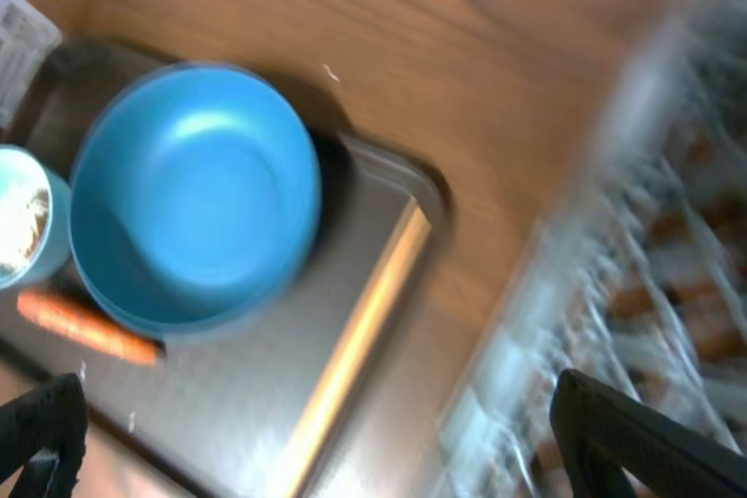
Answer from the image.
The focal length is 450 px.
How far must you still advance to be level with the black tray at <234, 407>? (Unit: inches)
7.5 inches.
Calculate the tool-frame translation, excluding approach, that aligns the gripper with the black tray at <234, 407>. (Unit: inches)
2.8 inches to the left and 7.3 inches down.
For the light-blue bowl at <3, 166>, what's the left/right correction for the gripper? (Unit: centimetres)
27.9 centimetres to the left.
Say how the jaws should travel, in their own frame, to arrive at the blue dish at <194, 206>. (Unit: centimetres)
10.9 centimetres to the left, 5.3 centimetres down and 28.1 centimetres forward.
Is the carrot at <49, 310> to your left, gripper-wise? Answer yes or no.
Yes.
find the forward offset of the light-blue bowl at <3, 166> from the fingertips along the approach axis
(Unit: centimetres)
30.5 centimetres.
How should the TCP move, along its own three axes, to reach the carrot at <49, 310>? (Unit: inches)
9.0 inches to the left, 5.1 inches down and 9.4 inches forward.
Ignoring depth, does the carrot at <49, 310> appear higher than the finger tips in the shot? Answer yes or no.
Yes.
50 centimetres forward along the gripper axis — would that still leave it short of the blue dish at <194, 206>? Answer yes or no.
No.
